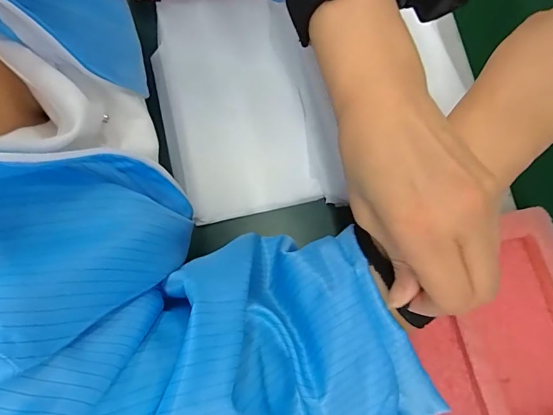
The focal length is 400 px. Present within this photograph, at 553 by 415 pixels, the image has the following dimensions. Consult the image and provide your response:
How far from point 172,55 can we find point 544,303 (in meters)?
0.402

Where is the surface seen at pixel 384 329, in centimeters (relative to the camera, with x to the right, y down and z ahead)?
(6.5, 7.3, 23.6)

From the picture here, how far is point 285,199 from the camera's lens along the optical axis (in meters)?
0.360

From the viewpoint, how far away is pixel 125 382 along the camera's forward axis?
177 mm

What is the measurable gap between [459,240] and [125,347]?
15.9 centimetres

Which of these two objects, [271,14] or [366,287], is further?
[271,14]

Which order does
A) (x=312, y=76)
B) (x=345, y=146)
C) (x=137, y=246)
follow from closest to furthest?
(x=345, y=146), (x=137, y=246), (x=312, y=76)

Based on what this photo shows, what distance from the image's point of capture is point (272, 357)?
235mm

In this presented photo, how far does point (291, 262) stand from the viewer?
10.48 inches

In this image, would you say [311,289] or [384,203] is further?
[311,289]

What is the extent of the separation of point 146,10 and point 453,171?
14.17 inches

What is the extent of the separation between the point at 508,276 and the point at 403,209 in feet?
0.677

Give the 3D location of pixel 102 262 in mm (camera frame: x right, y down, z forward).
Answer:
(-86, 27, 202)

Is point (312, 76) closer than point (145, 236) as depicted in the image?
No

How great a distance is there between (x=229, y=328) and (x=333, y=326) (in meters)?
0.061

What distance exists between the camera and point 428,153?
184 millimetres

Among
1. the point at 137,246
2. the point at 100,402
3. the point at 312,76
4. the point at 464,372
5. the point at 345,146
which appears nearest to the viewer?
the point at 100,402

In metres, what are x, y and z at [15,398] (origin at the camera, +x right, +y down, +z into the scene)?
(-0.092, 0.068, 0.145)

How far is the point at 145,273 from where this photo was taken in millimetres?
227

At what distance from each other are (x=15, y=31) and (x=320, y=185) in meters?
0.236

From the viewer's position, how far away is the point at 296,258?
266 millimetres

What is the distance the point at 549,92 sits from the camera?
20.6 cm

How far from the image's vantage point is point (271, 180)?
363mm
